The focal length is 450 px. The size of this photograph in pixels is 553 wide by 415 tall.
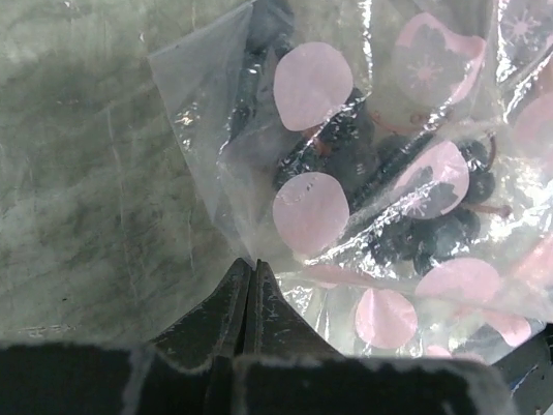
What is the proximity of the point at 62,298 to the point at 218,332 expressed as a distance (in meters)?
0.078

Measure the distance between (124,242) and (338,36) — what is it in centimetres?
11.0

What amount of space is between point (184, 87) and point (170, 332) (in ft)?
0.315

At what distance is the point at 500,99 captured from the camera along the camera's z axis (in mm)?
151

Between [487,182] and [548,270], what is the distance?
0.128 feet

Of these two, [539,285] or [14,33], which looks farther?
[539,285]

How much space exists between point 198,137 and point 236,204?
27 mm

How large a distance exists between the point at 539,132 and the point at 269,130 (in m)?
0.091

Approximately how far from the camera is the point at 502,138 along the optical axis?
150 mm

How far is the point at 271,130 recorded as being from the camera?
0.160 meters

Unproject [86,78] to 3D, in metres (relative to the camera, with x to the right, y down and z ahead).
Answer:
(-0.058, -0.039, 0.136)

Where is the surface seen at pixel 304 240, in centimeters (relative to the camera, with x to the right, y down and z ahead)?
(0.9, 1.1, 14.7)

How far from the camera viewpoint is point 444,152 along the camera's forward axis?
14.2 cm

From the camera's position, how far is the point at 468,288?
0.151 metres

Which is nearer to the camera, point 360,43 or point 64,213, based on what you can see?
point 64,213

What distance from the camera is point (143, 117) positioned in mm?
148

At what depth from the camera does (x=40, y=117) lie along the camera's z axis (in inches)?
5.09

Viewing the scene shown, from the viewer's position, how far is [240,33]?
16.4 centimetres

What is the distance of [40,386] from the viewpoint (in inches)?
1.24

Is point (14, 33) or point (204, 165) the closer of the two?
point (14, 33)

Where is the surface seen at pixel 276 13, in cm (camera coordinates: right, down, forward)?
(0.0, -7.3, 17.1)
